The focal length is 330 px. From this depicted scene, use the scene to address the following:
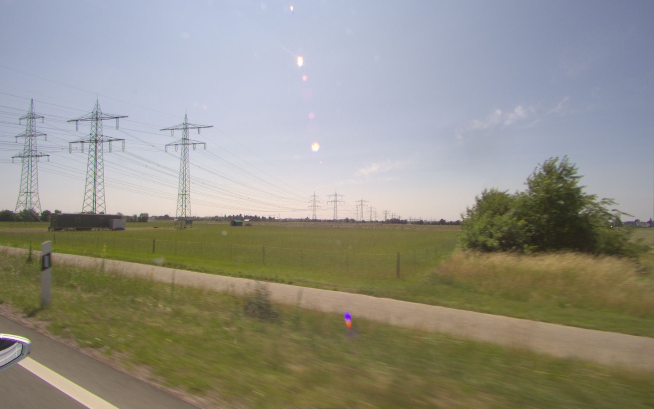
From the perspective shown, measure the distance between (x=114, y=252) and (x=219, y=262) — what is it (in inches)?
378

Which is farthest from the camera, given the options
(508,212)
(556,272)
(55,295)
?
(508,212)

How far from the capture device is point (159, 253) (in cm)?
2323

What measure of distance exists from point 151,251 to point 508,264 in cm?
2278

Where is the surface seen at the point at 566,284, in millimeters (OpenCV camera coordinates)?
(9359, 2788, 13100)

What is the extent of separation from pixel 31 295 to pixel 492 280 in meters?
14.4

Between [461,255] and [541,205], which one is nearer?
[461,255]

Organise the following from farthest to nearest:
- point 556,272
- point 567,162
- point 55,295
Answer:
point 567,162, point 556,272, point 55,295

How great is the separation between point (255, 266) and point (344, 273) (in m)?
4.97

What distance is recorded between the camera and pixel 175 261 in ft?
59.6

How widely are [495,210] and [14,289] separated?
24776mm

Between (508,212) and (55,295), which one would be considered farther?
(508,212)

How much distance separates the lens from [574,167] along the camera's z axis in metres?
20.7

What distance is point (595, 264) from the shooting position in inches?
600

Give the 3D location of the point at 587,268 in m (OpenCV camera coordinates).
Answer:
(11.09, 2.38, 14.29)

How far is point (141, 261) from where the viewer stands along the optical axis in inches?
774

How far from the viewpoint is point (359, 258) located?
22.5 m

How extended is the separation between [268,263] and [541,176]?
58.1 feet

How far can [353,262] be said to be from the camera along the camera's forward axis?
20373mm

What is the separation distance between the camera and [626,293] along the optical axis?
38.3 ft

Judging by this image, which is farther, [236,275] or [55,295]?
[236,275]

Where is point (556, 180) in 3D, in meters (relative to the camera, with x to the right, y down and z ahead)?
(13.71, -1.73, 20.01)

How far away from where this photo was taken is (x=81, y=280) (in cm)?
812
